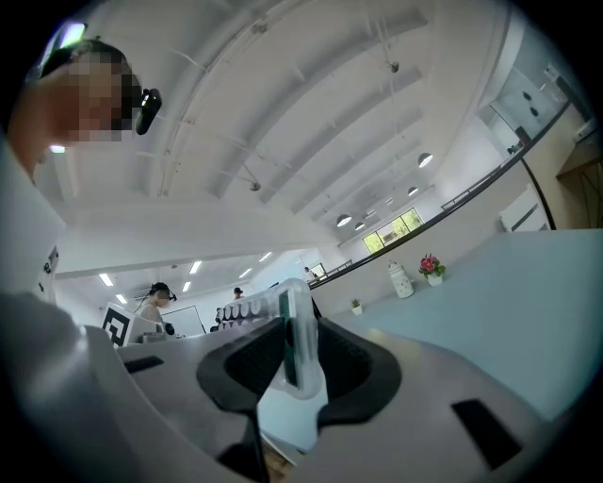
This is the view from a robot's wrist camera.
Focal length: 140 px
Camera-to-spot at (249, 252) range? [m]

3.05 m

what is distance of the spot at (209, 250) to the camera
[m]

2.33 m

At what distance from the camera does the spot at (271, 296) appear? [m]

0.12 m

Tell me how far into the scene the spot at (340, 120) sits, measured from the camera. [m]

2.53 m

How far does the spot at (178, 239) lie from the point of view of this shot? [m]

1.95 m

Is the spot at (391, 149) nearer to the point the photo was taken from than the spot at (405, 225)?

yep

